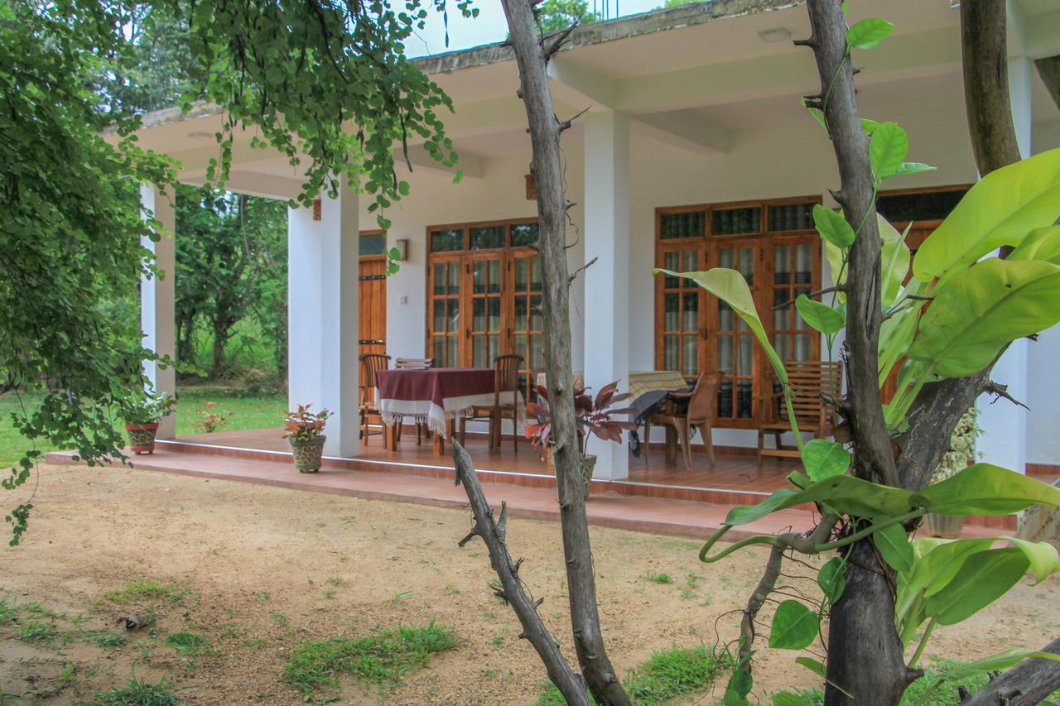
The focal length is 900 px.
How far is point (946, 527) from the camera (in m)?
5.164
